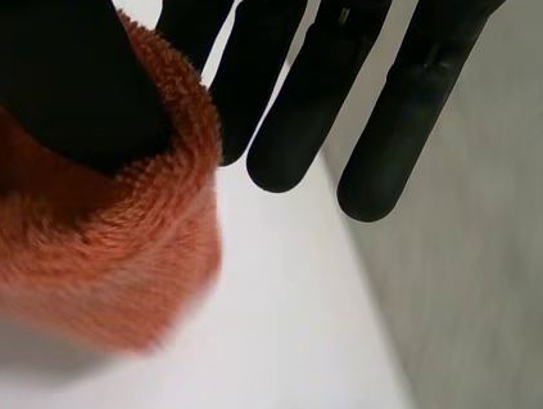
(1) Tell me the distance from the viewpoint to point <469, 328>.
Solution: approx. 57.9 cm
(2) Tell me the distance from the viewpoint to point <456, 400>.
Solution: approx. 58.1 cm
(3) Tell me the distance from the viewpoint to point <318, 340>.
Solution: approx. 42.5 cm
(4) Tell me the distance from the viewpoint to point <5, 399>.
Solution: approx. 15.8 cm
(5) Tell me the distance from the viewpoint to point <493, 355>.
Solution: approx. 56.9 cm
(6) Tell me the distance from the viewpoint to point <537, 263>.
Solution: approx. 55.6 cm
